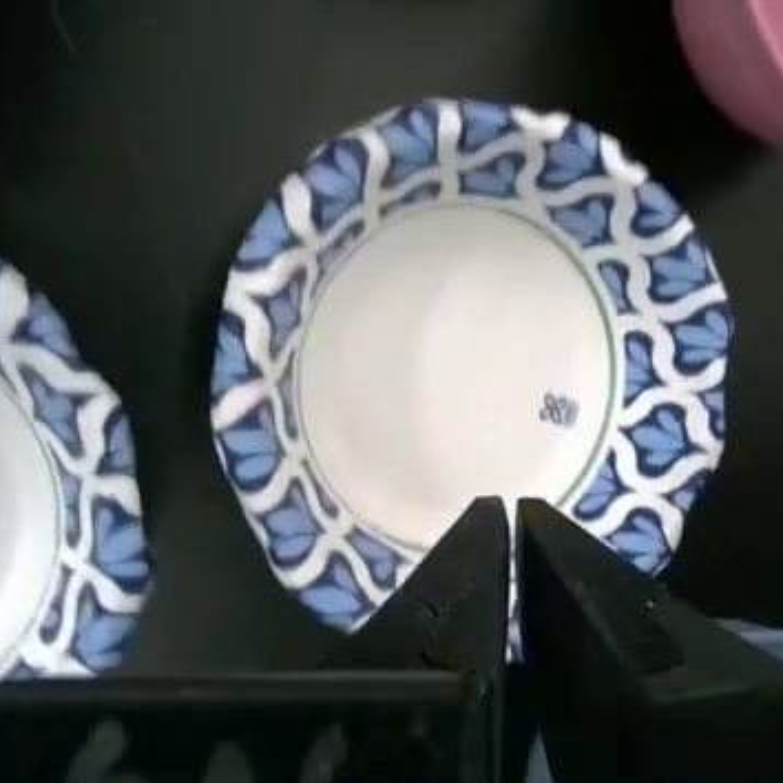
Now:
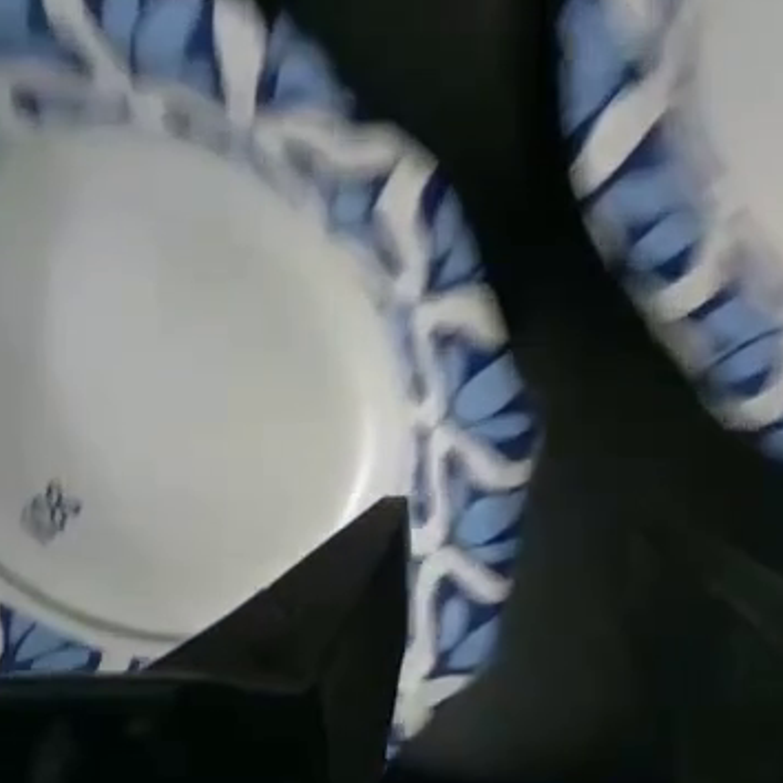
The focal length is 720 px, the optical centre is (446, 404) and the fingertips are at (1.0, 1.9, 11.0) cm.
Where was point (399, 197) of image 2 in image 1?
[90, 415]
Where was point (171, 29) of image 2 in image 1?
out of view
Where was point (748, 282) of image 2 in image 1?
[300, 501]
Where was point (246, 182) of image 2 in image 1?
out of view
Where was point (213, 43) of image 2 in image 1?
out of view
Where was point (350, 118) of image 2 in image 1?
[72, 365]
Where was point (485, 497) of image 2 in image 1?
[103, 619]
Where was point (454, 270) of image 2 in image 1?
[118, 462]
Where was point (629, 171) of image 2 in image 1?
[240, 426]
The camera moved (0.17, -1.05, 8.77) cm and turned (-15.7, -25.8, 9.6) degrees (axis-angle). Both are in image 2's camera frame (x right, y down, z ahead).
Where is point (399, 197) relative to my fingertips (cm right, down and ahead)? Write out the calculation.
Match in image 1: (90, 415)
Lens distortion: small
Without the rotation = (90, 415) rotated by (15.7, 25.8, -9.6) degrees = (426, 250)
Shift in y = 250 − 197 = 53 px
Pixels from centre = 250 − 404 = -154 px
Depth = (focal length × move down − pixels from centre × move ahead) / shift = (720 × (-1.05) − (-154) × 8.77) / 53 = (-756 − (-1350.58)) / 53 = 594.58 / 53 = 11.2 cm
Right of the camera = (x − centre x) × depth / focal length = (399 − 446) × 11.2 / 720 = -0.7 cm
Down from the camera = (y − centre y) × depth / focal length = (197 − 404) × 11.2 / 720 = -3.2 cm
Offset = (right, down, depth) − fingertips = (-0.7, -3.2, 11.2) − (1.0, 1.9, 11.0) = (-1.7, -5.1, 0.2) cm
Between the fingers? no
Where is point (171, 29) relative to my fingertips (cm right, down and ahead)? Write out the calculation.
Match in image 1: out of view, so can't triangulate
Depth ≈ 11.2 cm
Right of the camera = (x − centre x) × depth / focal length = (171 − 446) × 11.2 / 720 = -4.3 cm
Down from the camera = (y − centre y) × depth / focal length = (29 − 404) × 11.2 / 720 = -5.8 cm
Offset = (right, down, depth) − fingertips = (-4.3, -5.8, 11.2) − (1.0, 1.9, 11.0) = (-5.3, -7.7, 0.2) cm
Between the fingers? no
